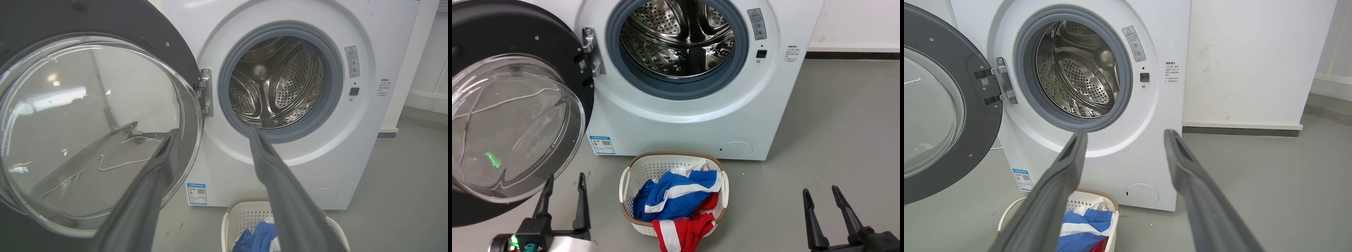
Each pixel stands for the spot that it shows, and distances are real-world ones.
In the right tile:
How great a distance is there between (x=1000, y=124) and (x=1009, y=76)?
6.74 inches

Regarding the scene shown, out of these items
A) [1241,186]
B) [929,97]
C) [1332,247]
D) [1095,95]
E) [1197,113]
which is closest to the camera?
[929,97]

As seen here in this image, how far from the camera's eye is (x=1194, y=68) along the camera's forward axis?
3.281 feet

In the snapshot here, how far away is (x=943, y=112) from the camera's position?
17.54 inches

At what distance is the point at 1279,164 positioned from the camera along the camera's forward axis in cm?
87.8

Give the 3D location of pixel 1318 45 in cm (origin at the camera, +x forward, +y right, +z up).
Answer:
(84.7, 84.7, 36.2)

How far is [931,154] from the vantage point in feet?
1.487

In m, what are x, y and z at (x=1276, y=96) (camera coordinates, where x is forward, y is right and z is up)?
(0.988, 0.752, 0.148)

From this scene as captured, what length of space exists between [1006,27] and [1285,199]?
1.063 meters

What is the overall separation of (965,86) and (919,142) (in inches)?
6.65

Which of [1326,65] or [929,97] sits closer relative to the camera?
[929,97]

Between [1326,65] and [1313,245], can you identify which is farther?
[1326,65]

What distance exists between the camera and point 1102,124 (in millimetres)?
569

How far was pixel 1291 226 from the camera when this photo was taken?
616 millimetres

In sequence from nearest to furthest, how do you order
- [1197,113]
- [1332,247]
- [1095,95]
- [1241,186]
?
[1332,247] → [1241,186] → [1095,95] → [1197,113]

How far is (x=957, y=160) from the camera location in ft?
1.639

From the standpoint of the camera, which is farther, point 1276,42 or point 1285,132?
point 1285,132

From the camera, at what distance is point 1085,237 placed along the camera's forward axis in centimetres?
50.9

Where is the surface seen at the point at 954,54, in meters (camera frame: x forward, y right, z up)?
(0.438, -0.414, 0.171)

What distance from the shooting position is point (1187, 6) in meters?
0.381

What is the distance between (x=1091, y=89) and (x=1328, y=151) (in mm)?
1187

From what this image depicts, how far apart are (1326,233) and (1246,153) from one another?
43.2cm

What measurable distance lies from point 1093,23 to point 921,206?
1034 mm
